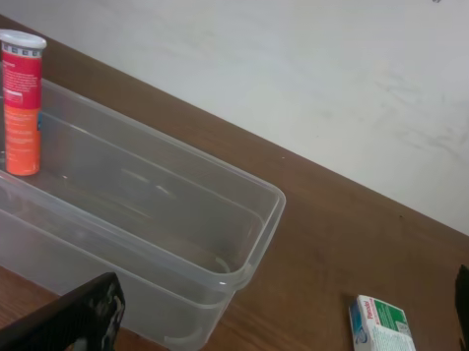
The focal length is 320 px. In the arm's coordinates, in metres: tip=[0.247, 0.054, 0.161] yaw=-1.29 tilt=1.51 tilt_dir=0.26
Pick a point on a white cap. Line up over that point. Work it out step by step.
White cap: at (17, 37)
Going straight down, the gripper lands: below the image
Offset right in the image ≈ -0.225 m
Offset up in the image ≈ 0.223 m
Image right, in the arm's axes = (cos(yaw), sin(yaw)) = (cos(-1.29), sin(-1.29)) = (0.277, -0.961)
Image up, in the arm's axes = (-sin(yaw), cos(yaw)) = (0.961, 0.277)
Move = offset right × image right + offset up × image up = -0.225 × (0.277, -0.961) + 0.223 × (0.961, 0.277) = (0.152, 0.278) m
Goal = tip + move = (0.247, 0.054) + (0.152, 0.278) = (0.399, 0.332) m
Distance to move = √(0.152² + 0.278²) = 0.317 m
Already lined up (within 0.02 m)? 0.317 ≥ 0.02, so no
